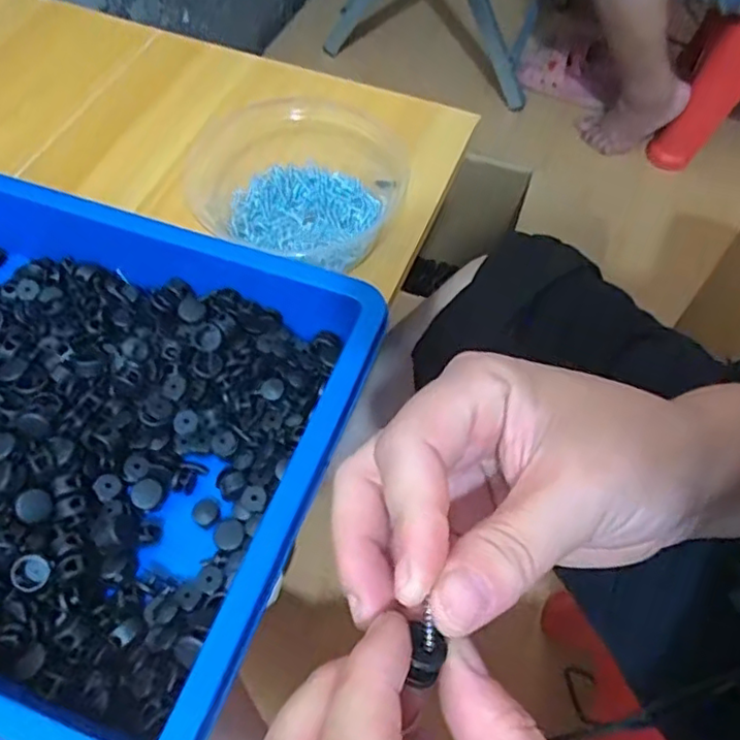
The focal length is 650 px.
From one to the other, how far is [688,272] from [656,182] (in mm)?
203

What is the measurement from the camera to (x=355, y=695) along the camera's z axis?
0.14 meters

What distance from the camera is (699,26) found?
120.2cm

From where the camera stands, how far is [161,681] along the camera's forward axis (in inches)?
10.92

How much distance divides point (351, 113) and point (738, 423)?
0.43 metres

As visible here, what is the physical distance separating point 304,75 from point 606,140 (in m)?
0.90

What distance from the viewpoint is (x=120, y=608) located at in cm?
31.2

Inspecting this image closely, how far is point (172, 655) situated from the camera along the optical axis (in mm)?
288

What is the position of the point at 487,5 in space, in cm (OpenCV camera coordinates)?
(21.7, -67.1, 119.2)

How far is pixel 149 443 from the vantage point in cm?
34.6

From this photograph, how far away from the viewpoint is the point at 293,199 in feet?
1.48

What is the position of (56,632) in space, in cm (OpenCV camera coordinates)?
(-14.1, 11.8, 29.4)

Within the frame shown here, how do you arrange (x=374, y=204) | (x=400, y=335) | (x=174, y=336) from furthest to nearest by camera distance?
(x=400, y=335)
(x=374, y=204)
(x=174, y=336)

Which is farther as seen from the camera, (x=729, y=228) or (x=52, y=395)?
(x=729, y=228)

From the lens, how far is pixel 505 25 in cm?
123.7

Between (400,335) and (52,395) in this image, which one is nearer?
(52,395)

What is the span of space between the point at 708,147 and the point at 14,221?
1.19 metres

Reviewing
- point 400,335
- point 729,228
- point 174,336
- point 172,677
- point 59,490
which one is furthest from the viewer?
point 729,228

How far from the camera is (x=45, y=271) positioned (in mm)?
407

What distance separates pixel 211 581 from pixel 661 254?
121.9 centimetres

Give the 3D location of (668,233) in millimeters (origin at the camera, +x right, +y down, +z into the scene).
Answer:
(570, -260, 1236)

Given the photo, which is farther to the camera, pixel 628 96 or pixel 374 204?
pixel 628 96

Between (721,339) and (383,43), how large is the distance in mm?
931
